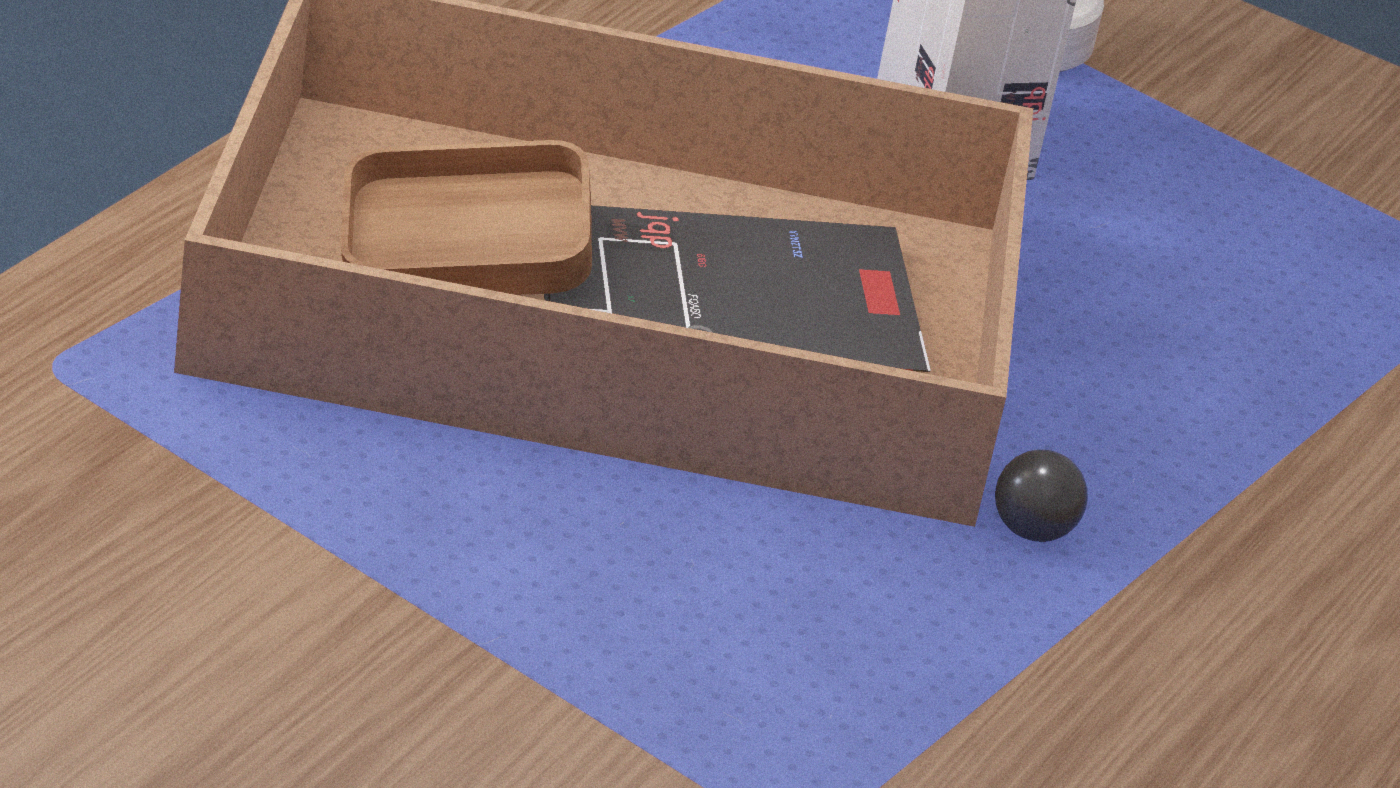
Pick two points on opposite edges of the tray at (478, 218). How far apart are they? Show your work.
True span ~ 12.3 cm
Opposite edges: (342, 222), (590, 216)
Apparent span = sqrt((590 - 342)**2 + (222 - 216)**2) = 248 px
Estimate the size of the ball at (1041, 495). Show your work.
True span ~ 4.2 cm
Opposite edges: (1000, 475), (1082, 516)
Apparent span = sqrt((1082 - 1000)**2 + (516 - 475)**2) = 92 px
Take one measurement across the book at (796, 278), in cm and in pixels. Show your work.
True span ~ 16.2 cm
Opposite edges: (592, 239), (913, 301)
Apparent span = sqrt((913 - 592)**2 + (301 - 239)**2) = 327 px
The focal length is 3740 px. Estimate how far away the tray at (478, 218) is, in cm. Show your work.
Depth = focal length * true span / apparent span = 3740 * 12.3 / 248 = 185.5 cm
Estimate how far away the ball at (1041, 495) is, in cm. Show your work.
Depth = focal length * true span / apparent span = 3740 * 4.2 / 92 = 170.7 cm
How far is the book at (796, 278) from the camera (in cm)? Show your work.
Depth = focal length * true span / apparent span = 3740 * 16.2 / 327 = 185.3 cm
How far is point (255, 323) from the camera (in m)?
1.724
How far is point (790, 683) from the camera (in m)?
1.629
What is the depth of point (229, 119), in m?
3.182
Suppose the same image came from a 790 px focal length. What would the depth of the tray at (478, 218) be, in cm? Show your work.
Depth = focal length * true span / apparent span = 790 * 12.3 / 248 = 39.2 cm
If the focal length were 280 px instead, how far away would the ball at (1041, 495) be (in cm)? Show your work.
Depth = focal length * true span / apparent span = 280 * 4.2 / 92 = 12.8 cm
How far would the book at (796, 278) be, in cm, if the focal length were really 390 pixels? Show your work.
Depth = focal length * true span / apparent span = 390 * 16.2 / 327 = 19.3 cm
